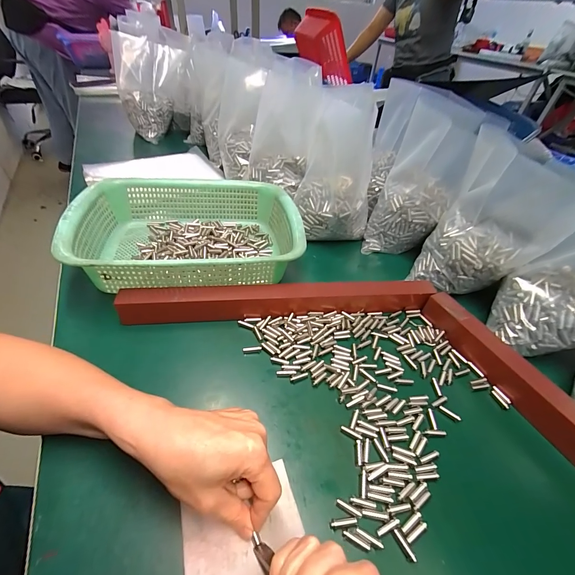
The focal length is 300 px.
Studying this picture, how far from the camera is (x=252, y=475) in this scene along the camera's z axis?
20.1 centimetres

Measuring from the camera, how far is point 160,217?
1.647 ft

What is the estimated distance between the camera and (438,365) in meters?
0.35

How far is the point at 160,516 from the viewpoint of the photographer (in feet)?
0.75

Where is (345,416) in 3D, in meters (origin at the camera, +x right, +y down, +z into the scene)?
(0.059, 0.130, 0.297)

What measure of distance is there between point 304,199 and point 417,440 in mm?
369

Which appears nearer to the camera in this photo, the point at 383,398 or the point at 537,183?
the point at 383,398

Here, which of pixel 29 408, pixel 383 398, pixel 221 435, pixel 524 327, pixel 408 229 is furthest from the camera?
pixel 408 229

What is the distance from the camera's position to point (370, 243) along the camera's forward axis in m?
0.52

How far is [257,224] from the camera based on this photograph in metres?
0.52

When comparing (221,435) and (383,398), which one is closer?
(221,435)

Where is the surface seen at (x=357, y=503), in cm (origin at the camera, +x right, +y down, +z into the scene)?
(5.8, 17.8, 24.3)

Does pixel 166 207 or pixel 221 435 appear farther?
pixel 166 207

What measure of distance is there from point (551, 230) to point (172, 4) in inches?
69.46

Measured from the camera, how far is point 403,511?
9.51 inches

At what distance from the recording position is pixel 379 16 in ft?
4.17

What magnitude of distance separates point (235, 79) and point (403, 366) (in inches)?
25.59

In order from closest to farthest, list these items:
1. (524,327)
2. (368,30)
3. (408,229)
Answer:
(524,327), (408,229), (368,30)

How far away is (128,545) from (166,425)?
3.80 inches

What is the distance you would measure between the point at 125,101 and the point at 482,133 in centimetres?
82.7

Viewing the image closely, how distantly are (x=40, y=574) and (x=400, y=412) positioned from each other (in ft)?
1.01

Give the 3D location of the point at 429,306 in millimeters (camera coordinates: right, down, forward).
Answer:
(191, 25, 400)

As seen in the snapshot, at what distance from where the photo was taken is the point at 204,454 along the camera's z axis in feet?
0.65
